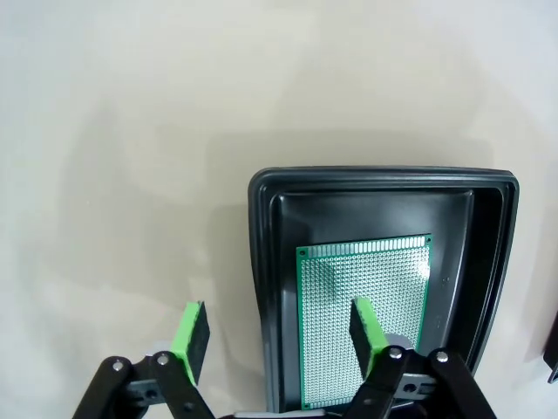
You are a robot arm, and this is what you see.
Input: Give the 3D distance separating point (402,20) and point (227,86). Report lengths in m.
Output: 0.104
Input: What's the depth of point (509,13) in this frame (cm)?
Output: 14.2
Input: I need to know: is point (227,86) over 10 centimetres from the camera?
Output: yes
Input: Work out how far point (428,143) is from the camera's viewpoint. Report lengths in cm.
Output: 15.8
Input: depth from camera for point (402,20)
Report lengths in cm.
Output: 14.1
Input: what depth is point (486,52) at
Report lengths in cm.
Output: 14.8
